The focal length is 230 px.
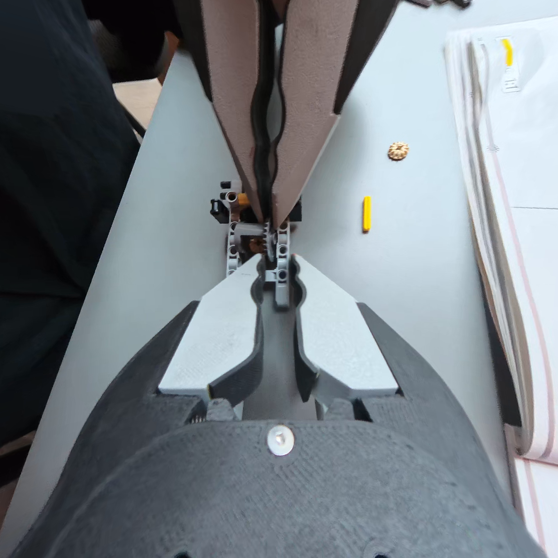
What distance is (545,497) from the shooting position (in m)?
0.101

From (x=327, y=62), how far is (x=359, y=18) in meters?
0.015

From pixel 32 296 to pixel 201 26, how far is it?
186 millimetres

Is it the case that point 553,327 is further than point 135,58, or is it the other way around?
point 135,58

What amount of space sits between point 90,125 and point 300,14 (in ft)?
0.549

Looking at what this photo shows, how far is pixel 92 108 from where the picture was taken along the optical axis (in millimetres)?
170

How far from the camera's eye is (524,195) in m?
0.126

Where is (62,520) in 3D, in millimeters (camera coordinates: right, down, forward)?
(-39, 43, 42)

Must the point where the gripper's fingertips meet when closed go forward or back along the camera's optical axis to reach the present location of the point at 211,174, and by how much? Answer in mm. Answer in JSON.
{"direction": "forward", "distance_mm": 35}

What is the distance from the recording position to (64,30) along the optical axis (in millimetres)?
150

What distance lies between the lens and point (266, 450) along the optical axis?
0.048 m

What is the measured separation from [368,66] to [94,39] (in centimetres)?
32.0

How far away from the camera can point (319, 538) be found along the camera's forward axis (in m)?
0.038

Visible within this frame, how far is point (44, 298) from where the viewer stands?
163 millimetres

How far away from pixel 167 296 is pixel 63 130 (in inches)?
4.85

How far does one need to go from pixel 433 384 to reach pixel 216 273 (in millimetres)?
137

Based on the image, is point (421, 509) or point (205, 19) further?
point (205, 19)

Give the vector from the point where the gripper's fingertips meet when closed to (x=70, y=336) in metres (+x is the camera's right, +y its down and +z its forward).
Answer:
(-0.162, 0.059, 0.029)

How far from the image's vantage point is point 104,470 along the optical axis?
4.8 centimetres

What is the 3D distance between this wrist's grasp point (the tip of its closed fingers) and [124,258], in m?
0.126

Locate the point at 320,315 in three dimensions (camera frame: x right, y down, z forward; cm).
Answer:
(1.6, 1.4, 8.9)

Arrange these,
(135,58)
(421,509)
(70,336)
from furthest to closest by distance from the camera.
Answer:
(135,58) → (70,336) → (421,509)

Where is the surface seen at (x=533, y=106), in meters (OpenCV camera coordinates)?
(0.154, -0.104, 0.142)

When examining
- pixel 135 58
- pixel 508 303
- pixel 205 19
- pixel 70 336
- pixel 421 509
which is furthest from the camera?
pixel 135 58

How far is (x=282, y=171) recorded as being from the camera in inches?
4.51

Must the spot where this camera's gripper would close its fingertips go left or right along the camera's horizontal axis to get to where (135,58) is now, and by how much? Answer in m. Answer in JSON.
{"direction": "left", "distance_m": 0.161}

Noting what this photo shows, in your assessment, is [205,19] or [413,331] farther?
[413,331]
